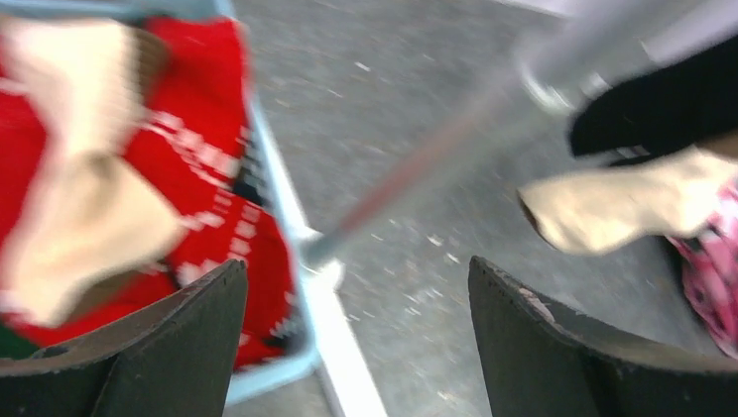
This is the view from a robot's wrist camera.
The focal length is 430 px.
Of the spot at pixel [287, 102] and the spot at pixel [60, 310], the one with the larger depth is the spot at pixel [287, 102].
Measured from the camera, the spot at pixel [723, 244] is 21.7in away.
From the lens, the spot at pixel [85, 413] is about 2.3in away.
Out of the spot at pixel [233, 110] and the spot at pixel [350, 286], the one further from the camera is the spot at pixel [350, 286].
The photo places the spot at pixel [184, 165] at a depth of 9.9in.
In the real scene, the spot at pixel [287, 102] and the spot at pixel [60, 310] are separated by 10.5in, point to point.
